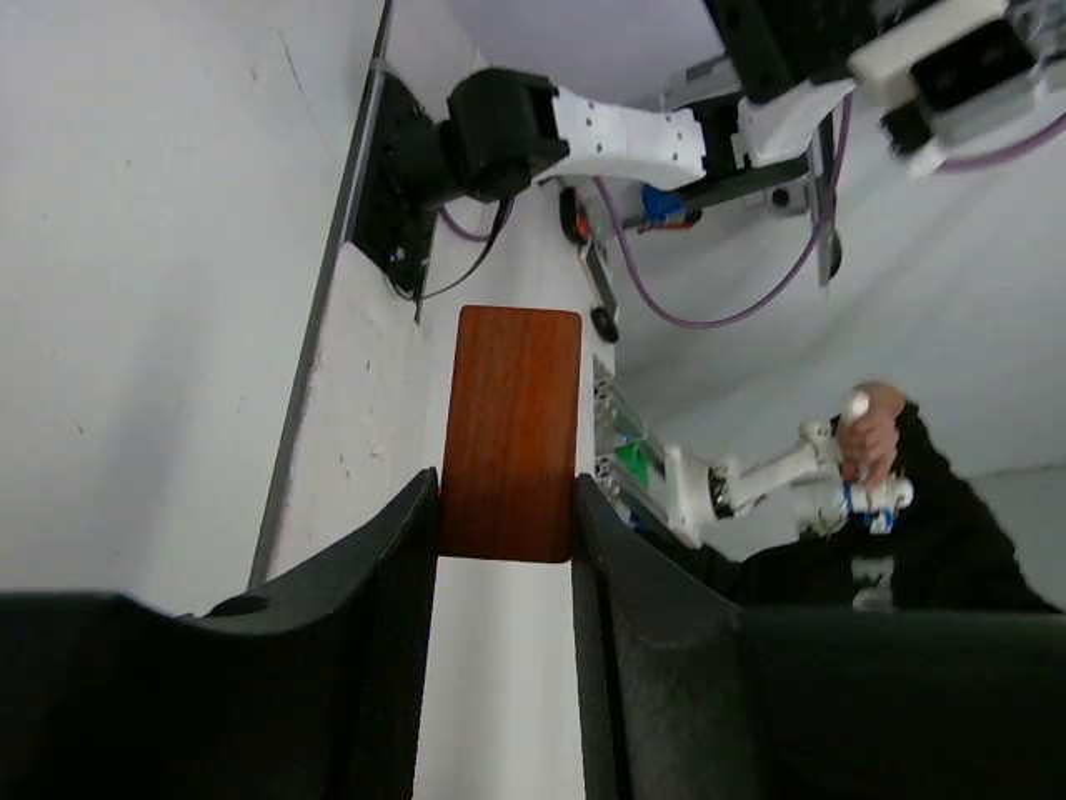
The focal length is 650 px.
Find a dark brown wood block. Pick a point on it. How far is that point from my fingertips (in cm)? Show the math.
Where the fingertips would meet: at (504, 482), depth ~ 14.9 cm
Dark brown wood block: at (512, 415), depth ~ 14.8 cm
Forward = object depth - fingertip depth = 14.8 - 14.9 = -0.1 cm
Right of the fingertips ~ 0.2 cm
Down from the fingertips ~ -1.5 cm
Straight-line distance = sqrt(forward**2 + right**2 + down**2) = sqrt((-0.1)**2 + 0.2**2 + (-1.5)**2) = 1.5 cm
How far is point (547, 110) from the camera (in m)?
0.495
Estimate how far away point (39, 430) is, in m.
0.278
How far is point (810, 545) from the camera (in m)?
1.131
